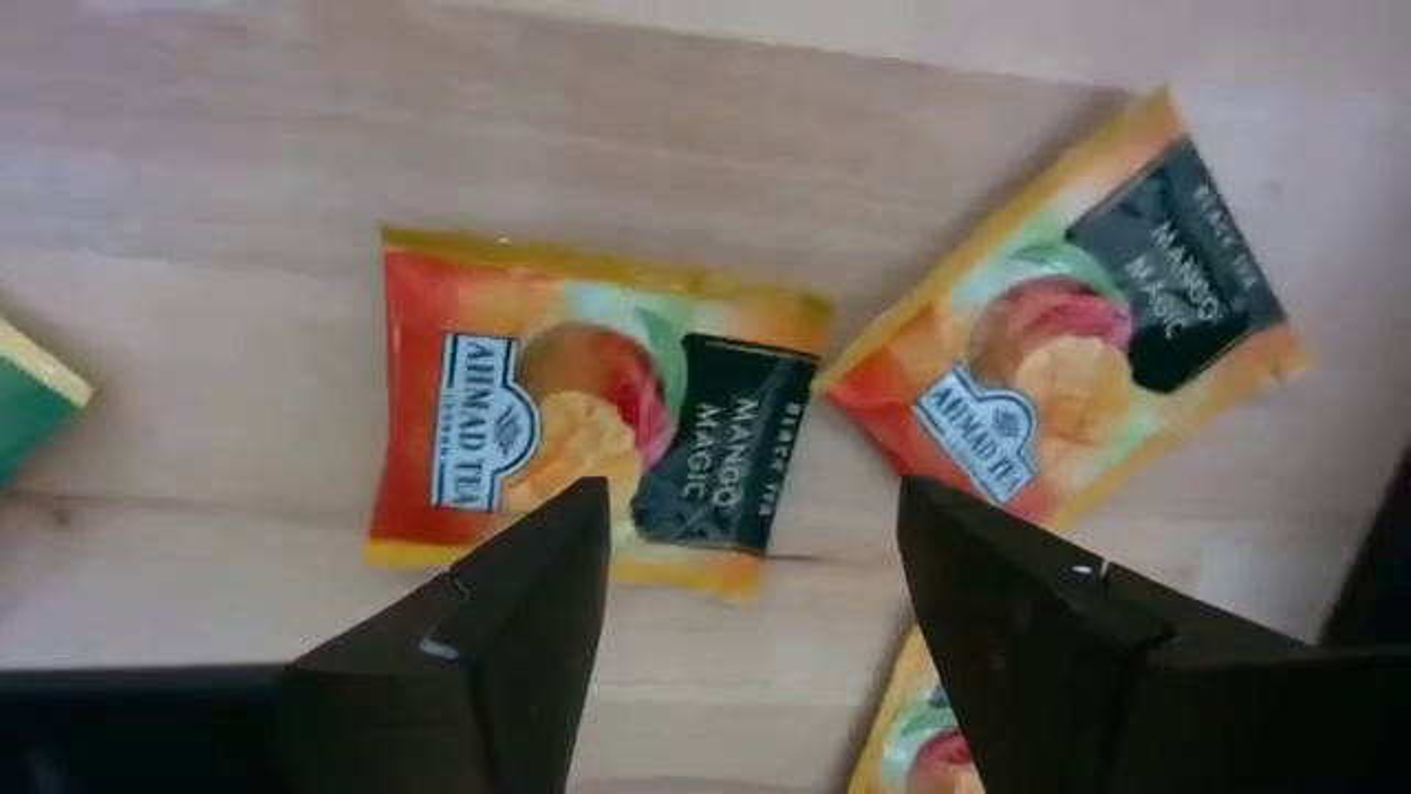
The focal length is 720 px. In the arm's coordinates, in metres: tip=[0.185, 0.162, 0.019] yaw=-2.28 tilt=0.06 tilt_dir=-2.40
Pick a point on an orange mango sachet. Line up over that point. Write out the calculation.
Orange mango sachet: at (589, 415)
Spot straight below the gripper: (749, 440)
Gap right in the image ~ -0.029 m
Gap up in the image ~ 0.006 m
Image right, in the arm's axes = (cos(yaw), sin(yaw)) = (cos(-2.28), sin(-2.28)) = (-0.651, -0.759)
Image up, in the arm's axes = (-sin(yaw), cos(yaw)) = (0.759, -0.651)
Move = gap right * image right + gap up * image up = -0.029 * (-0.651, -0.759) + 0.006 * (0.759, -0.651) = (0.023, 0.018) m
Goal = tip + move = (0.185, 0.162) + (0.023, 0.018) = (0.208, 0.180) m
Length of the move = sqrt(0.023**2 + 0.018**2) = 0.029 m
Lined up before moving (within 0.02 m)? 0.029 >= 0.02, so no
